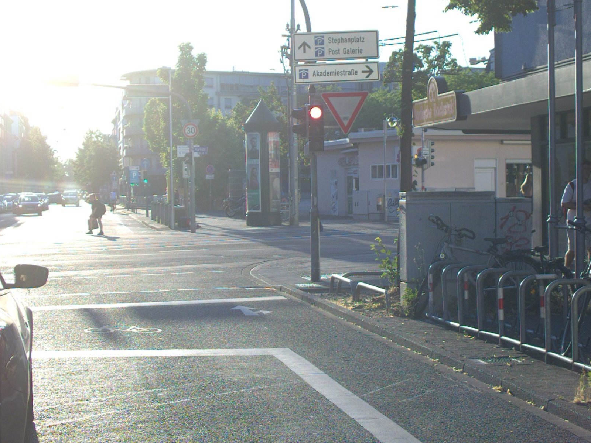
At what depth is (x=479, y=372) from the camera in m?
11.0

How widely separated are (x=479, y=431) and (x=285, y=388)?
215cm

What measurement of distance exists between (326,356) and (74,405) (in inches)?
140

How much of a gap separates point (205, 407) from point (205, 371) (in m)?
1.92

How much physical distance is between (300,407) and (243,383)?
1.33m

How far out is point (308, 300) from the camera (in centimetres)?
1876

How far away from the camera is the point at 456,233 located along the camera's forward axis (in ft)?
50.2

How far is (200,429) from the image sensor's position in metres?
8.37

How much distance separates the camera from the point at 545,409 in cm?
943

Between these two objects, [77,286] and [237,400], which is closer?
[237,400]

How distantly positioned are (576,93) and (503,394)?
9094mm

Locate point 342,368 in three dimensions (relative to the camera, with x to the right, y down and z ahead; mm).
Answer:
(423, 1322, 11426)

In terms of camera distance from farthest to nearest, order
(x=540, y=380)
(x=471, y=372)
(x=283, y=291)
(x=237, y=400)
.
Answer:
(x=283, y=291) → (x=471, y=372) → (x=540, y=380) → (x=237, y=400)

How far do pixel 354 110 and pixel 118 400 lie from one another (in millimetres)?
13187

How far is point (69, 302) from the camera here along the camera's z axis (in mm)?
18106

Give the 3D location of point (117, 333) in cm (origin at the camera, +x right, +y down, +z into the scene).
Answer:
(-199, 125, 1413)

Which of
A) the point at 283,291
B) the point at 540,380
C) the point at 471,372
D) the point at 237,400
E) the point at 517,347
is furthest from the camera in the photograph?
the point at 283,291

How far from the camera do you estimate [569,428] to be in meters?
8.63

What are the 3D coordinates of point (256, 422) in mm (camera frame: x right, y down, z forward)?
(-263, 1365, 8643)

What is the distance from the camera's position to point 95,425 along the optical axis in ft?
27.6

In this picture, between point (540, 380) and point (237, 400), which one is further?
point (540, 380)

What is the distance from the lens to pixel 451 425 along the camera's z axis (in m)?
8.62

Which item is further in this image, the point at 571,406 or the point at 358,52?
the point at 358,52
